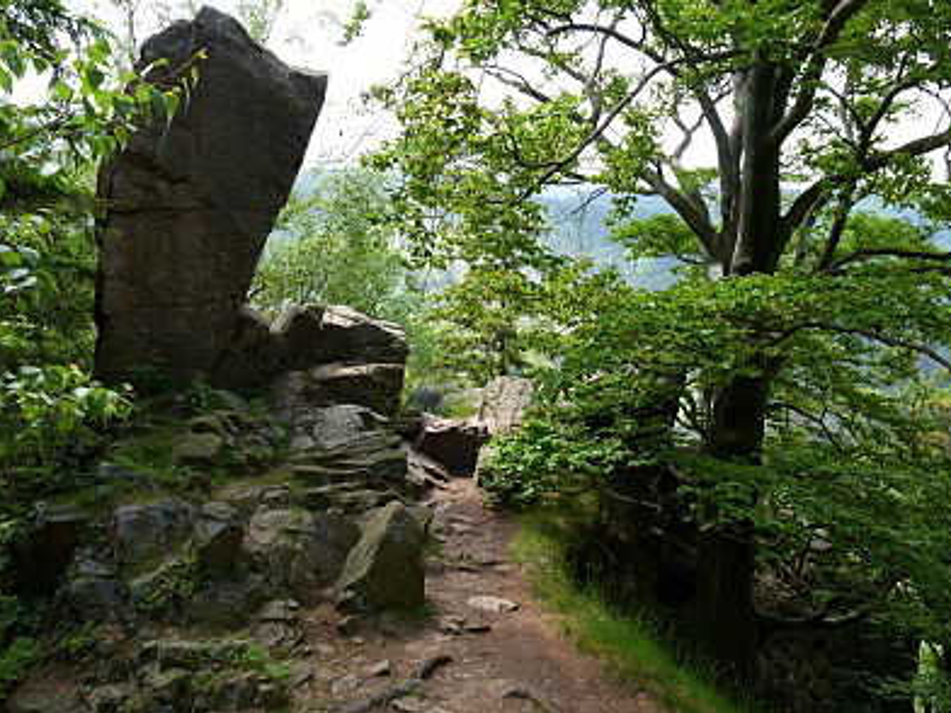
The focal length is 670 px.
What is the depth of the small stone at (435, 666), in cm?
679.5
